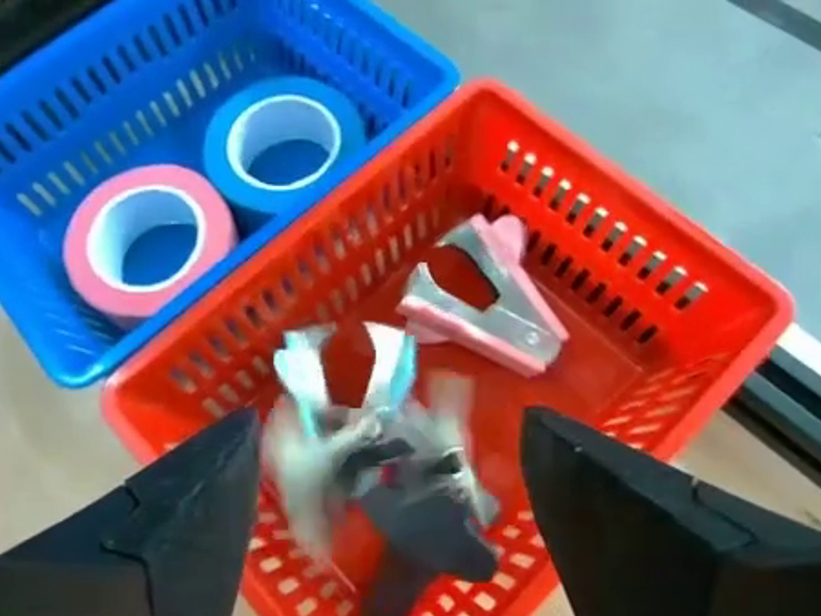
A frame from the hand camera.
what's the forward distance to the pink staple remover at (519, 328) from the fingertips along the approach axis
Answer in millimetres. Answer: Along where the gripper points, the separation between its tips and the pink staple remover at (519, 328) is 88 millimetres.
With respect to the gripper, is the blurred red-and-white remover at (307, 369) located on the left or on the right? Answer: Aligning the TCP with the blurred red-and-white remover at (307, 369) requires a shift to the left.
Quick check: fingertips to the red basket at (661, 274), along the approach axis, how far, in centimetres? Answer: In the gripper's forward direction, the gap from the tips to the red basket at (661, 274) measures 7.4 centimetres.
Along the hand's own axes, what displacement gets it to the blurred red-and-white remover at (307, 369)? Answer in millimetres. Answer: In the end effector's own frame, reaching the blurred red-and-white remover at (307, 369) takes a move of 22 millimetres to the left, 21 millimetres down and 75 millimetres forward.
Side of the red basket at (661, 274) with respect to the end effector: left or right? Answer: To line up with the red basket at (661, 274), the gripper must shift right.
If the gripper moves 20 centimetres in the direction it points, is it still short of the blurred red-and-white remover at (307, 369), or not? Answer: No.
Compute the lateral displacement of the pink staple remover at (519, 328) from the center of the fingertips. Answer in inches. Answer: Centering the tool tip on the pink staple remover at (519, 328) calls for a sideways translation of 1.9 inches to the right.
